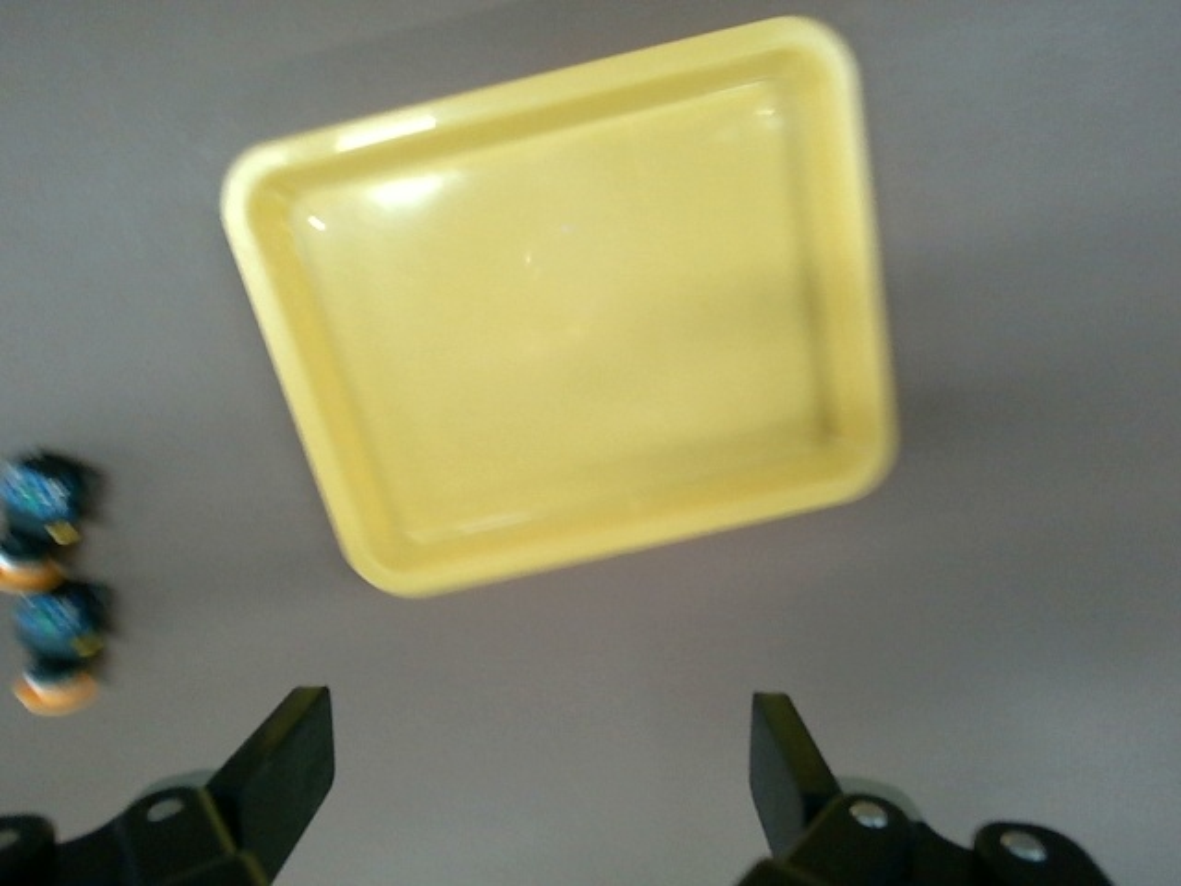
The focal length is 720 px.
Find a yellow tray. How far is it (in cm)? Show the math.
Position in the image: (554, 109)
Endpoints: (282, 385), (876, 244)
Size in pixels = √((876 - 282)² + (385 - 244)²) = 611 px
Actual size ≈ 33.6 cm
Distance from the camera = focal length · actual size / size in pixels = 720 · 33.6 / 611 = 39.6 cm
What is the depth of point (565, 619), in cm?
48.0
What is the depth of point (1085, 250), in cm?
41.5
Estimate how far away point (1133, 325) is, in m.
0.429
